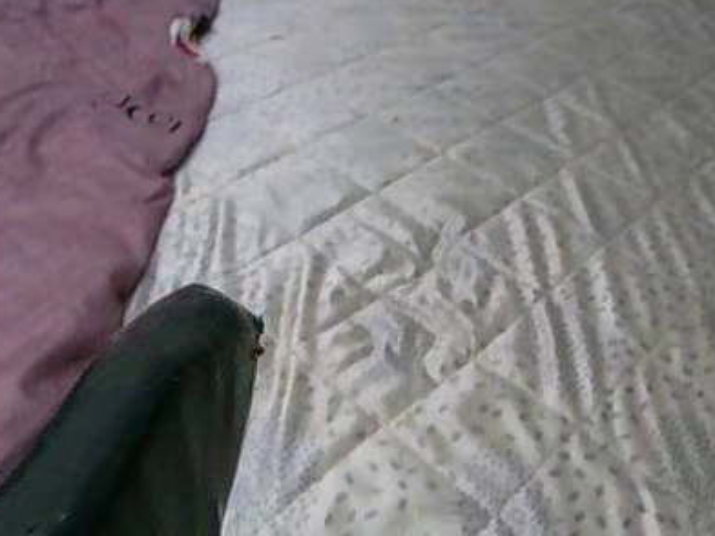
For pixel (197, 310) and pixel (321, 345), whose distance to the camera is larger?

pixel (321, 345)

Can you measure pixel (321, 345) to pixel (305, 61)?

about 0.414 meters

Depth of pixel (301, 341) from the viewer?

about 0.552 meters

Determine the distance from pixel (433, 338) to pixel (630, 531).

about 0.196 meters

What distance separates pixel (305, 61) from the camera?

about 0.847 meters

What's the length of the vector from pixel (197, 310) to pixel (374, 487)?

about 0.404 meters

